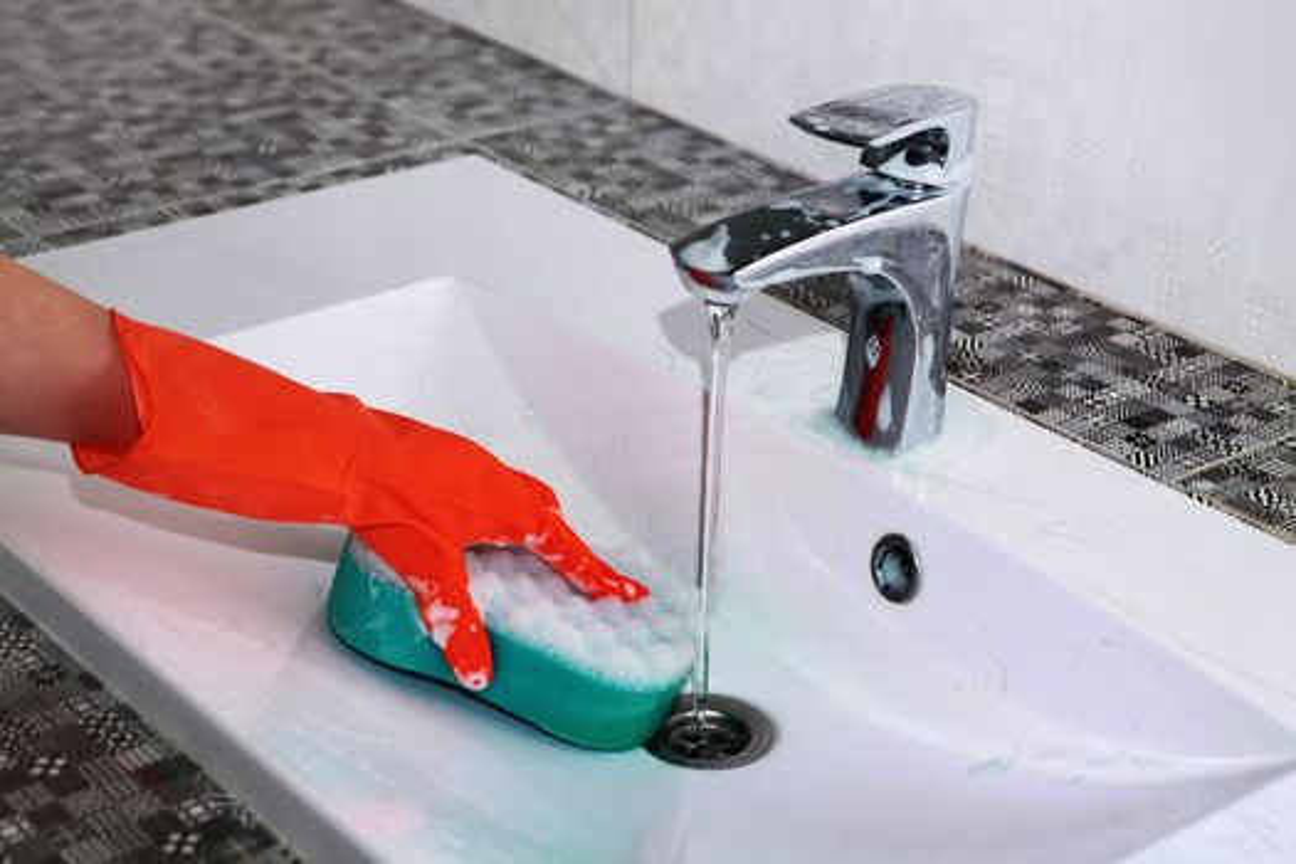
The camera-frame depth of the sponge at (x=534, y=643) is 1.55 m.
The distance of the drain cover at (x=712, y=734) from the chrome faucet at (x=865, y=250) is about 0.24 m.
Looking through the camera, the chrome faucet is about 1.58 m away.
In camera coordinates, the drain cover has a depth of 1.63 m.
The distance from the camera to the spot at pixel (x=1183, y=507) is 1.63 m.
